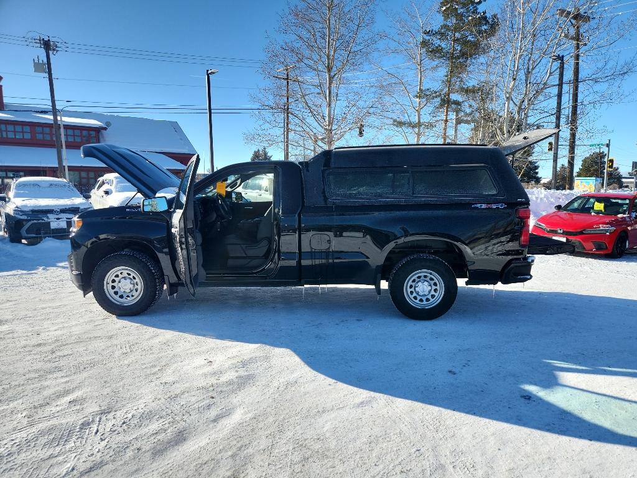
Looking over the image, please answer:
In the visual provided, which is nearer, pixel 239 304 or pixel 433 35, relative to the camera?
pixel 239 304

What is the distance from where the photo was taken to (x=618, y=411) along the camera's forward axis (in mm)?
2969

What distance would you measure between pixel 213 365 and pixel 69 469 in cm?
145

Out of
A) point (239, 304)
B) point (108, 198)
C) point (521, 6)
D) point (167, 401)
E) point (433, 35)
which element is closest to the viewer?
point (167, 401)

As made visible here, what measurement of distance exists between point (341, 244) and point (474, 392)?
7.29ft

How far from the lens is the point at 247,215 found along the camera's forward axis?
6129 millimetres

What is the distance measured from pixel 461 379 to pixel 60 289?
607cm

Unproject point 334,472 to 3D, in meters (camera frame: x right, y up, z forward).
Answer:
(0.09, -1.33, 2.34)

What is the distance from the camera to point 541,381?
3404 mm

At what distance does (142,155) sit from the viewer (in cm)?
644

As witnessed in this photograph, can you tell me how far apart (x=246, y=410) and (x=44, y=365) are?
208 centimetres

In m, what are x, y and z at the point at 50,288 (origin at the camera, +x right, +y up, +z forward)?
(-4.24, -0.78, 6.48)

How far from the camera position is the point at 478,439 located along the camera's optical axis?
2.63 m

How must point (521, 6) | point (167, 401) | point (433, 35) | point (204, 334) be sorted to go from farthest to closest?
point (433, 35)
point (521, 6)
point (204, 334)
point (167, 401)

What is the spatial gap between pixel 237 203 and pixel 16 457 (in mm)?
4091

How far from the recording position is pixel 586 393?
3.21 metres

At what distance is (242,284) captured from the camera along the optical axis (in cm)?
504

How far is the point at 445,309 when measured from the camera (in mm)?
4922

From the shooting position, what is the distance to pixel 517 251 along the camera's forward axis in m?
4.84

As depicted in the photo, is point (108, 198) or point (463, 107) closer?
point (108, 198)

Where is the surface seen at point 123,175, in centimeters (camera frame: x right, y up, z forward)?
(-267, 87, 561)

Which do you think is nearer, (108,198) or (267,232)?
(267,232)

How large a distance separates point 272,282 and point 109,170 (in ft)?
128
